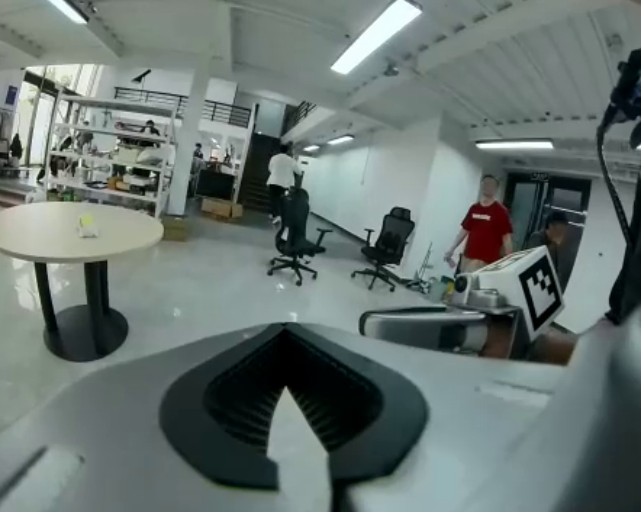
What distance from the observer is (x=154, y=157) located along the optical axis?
7.243 ft

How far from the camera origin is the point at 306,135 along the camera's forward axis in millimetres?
5114

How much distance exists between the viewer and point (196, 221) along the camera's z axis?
3.082 metres

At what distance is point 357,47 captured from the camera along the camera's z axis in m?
1.406

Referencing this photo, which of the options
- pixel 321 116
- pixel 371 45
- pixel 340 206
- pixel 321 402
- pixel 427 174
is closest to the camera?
pixel 321 402

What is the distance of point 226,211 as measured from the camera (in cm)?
338.9

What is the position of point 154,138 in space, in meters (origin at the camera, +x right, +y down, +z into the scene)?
(-2.159, -1.523, 2.098)

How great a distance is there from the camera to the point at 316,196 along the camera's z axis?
6.241 metres

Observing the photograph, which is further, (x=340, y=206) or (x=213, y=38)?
(x=340, y=206)

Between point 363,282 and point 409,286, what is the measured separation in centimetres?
92.5

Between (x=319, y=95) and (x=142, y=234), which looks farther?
(x=319, y=95)

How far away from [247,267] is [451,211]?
3540 mm

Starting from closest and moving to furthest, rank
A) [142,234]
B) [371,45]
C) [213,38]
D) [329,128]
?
[142,234]
[371,45]
[213,38]
[329,128]

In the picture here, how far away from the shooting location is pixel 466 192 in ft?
12.198

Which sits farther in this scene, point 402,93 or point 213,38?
point 402,93

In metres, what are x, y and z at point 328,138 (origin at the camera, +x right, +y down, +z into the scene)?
(0.309, -3.199, 5.530)

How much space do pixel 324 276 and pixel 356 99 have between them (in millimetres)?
2820

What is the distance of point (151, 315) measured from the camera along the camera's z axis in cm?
136.0

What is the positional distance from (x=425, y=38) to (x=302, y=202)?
2.176 meters

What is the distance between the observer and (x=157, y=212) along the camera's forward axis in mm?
2428

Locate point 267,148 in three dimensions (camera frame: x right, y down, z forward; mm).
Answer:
(-1267, -2686, 4941)

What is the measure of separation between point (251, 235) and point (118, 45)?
13.515 ft

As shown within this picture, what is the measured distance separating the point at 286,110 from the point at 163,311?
6.143m
